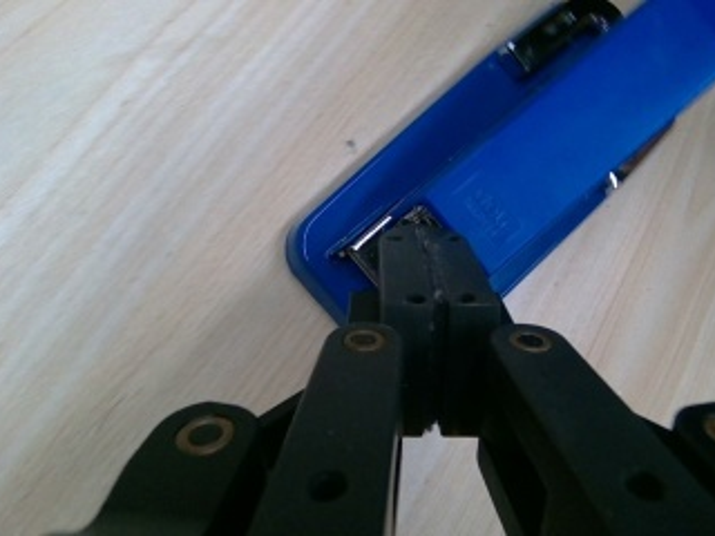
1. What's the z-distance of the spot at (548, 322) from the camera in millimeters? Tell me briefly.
Roughly 142 millimetres.
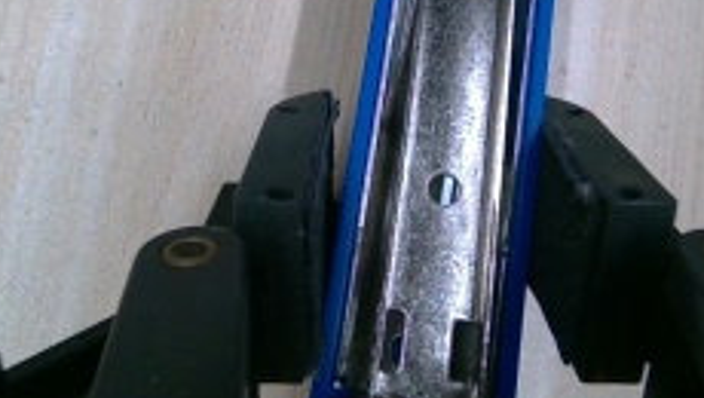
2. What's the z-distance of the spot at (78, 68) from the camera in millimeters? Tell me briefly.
Roughly 118 millimetres.
